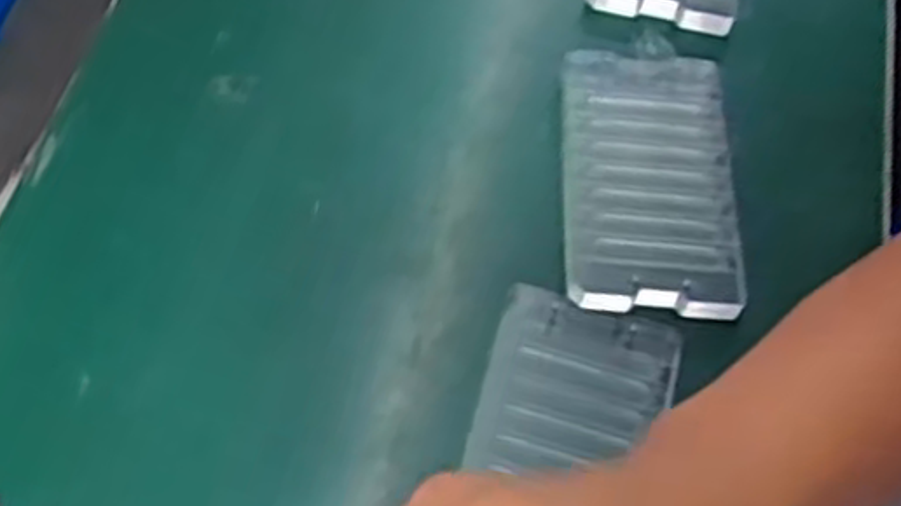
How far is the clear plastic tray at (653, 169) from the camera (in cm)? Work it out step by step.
Edges: (653, 56), (653, 308)
Physical size ≈ 10.5 cm
Size in pixels = 308 − 56 = 252 px
Focal length ≈ 1200 px
Depth = focal length × physical size / size in pixels = 1200 × 10.5 / 252 = 50.0 cm
